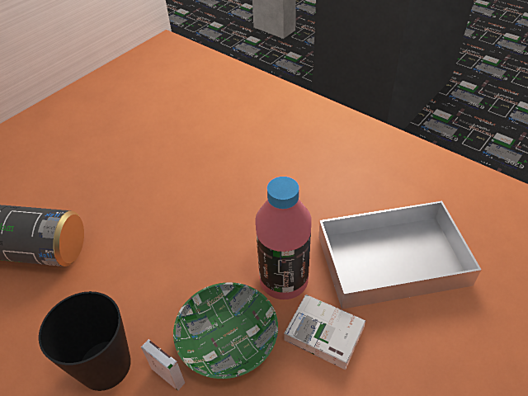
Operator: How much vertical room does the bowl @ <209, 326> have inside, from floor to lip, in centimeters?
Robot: ~2 cm
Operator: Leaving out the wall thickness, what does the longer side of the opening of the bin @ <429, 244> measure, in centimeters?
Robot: ~15 cm
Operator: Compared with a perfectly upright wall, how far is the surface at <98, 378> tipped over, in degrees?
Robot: ~7 deg
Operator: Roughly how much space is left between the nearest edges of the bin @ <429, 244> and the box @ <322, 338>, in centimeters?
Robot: ~1 cm
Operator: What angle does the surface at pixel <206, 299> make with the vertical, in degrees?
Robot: ~45 deg
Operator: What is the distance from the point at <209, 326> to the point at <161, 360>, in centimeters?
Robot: ~8 cm
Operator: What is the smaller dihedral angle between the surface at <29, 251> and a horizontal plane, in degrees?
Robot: ~70 deg
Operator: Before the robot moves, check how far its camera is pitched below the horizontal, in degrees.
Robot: ~48 deg
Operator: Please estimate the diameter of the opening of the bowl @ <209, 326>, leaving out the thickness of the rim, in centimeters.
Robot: ~10 cm
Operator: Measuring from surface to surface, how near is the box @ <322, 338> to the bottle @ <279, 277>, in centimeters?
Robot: ~1 cm
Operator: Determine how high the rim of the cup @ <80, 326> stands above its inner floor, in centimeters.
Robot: ~8 cm
